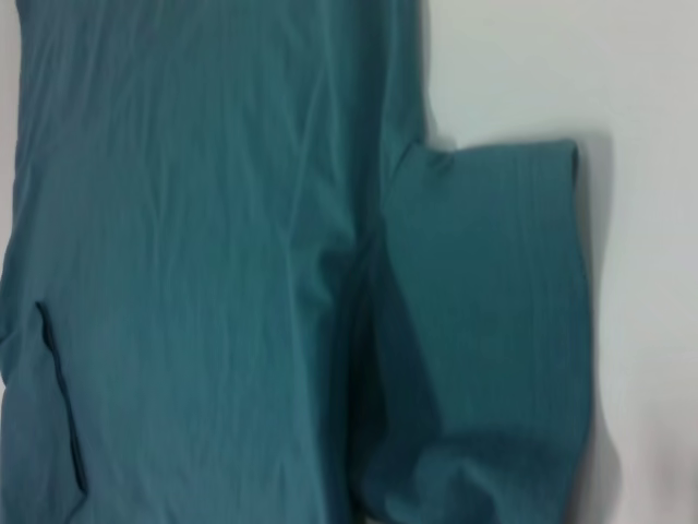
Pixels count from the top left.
- pixel [73, 248] depth from viewpoint: 545mm
- more distant of pixel [141, 330] / pixel [228, 438]: pixel [141, 330]
- pixel [212, 464] camera range: 362mm
- d(pixel [73, 248], pixel [212, 464]): 267mm
- depth reading for pixel [488, 283]: 253mm
